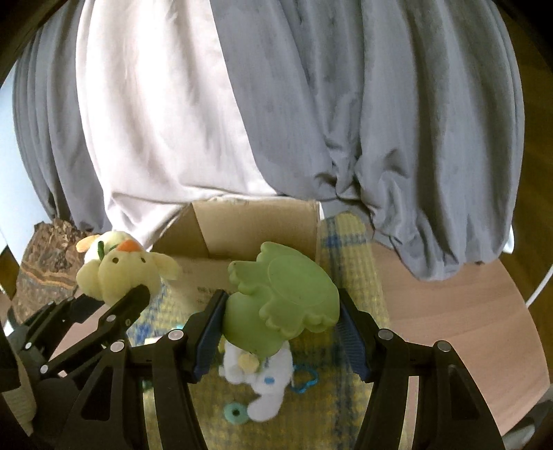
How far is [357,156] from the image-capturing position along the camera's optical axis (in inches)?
17.59

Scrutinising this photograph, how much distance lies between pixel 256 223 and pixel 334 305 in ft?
0.958

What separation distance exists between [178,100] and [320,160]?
0.327m

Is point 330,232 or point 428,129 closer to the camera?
point 428,129

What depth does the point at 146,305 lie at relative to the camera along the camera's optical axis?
0.132 meters

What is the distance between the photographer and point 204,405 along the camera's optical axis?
0.726 ft

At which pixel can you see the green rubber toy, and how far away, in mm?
(280, 301), 90 mm

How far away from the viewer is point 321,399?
0.224 meters

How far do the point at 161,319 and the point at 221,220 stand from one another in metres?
0.227

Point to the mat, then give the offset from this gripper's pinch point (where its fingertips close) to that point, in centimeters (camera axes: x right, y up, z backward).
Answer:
(349, 263), offset (14.3, -1.7, -29.6)

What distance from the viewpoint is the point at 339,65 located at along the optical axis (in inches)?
12.91

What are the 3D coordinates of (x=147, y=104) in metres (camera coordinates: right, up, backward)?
(-0.303, 0.306, -0.347)

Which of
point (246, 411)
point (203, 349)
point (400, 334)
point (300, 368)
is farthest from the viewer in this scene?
point (400, 334)

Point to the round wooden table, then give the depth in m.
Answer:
(449, 312), 0.297 m

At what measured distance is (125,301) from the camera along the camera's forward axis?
0.113m

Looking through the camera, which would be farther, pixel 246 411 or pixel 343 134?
pixel 343 134

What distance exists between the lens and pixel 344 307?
94mm

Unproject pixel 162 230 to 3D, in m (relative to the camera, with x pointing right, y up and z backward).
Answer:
(-0.315, 0.021, -0.510)

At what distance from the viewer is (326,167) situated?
0.430 metres

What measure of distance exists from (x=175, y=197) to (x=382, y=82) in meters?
0.524
